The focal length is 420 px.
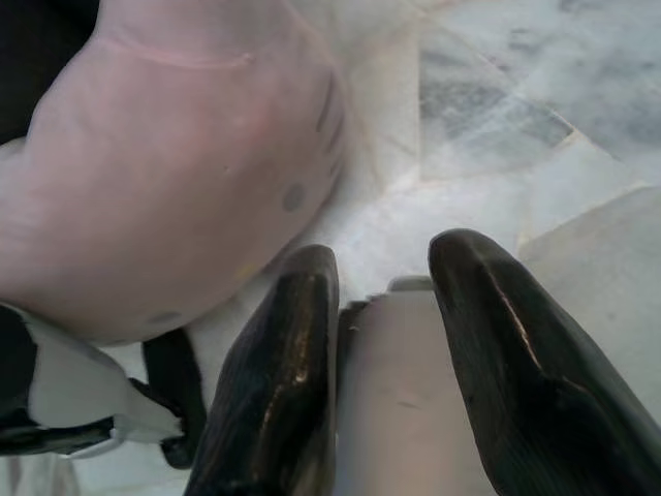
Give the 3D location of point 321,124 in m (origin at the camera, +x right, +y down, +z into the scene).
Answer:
(-0.007, -0.111, 0.411)

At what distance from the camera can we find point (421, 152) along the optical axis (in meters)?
0.560

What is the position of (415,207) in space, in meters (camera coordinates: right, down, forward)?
(0.115, -0.041, 0.553)

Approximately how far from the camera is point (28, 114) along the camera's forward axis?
33.5cm

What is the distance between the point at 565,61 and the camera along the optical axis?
54.0cm

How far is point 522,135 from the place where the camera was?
0.540 m

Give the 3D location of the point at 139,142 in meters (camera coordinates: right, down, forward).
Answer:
(-0.139, -0.071, 0.308)

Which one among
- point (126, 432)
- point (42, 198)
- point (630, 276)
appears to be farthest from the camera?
point (630, 276)

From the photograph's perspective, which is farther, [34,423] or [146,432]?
[146,432]

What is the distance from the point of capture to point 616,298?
1.643ft

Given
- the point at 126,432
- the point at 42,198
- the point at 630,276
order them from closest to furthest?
the point at 42,198 < the point at 126,432 < the point at 630,276

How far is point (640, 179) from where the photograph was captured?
50.9cm

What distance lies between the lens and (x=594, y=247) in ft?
1.675

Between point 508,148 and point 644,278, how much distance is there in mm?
225

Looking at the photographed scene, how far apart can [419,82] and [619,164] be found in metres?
0.272

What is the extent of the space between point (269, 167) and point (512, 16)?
0.424 m

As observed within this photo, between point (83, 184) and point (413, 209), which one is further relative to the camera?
point (413, 209)

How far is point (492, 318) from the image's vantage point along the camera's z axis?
6.6 cm

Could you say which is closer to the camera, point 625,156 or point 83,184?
point 83,184

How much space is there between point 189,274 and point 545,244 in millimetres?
425

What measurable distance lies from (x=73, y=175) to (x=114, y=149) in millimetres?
35

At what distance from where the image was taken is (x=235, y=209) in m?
0.377

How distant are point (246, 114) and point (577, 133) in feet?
1.413
